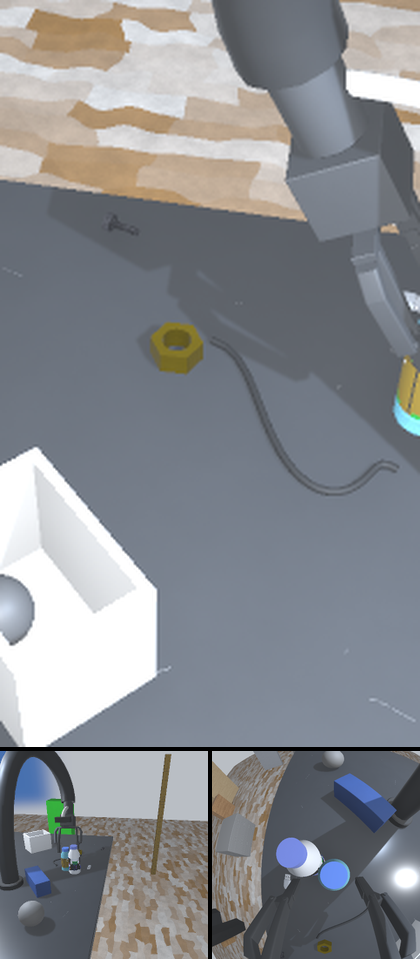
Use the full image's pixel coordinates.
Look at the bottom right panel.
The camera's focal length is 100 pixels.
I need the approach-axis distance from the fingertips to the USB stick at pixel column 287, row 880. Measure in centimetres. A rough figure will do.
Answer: Approximately 6 centimetres.
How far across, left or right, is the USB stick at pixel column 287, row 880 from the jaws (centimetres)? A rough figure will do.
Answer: 9 centimetres to the left.
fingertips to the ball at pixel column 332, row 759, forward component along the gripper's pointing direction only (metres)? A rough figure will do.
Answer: Approximately 0.18 metres.
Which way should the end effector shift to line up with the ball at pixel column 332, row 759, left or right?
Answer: Right.
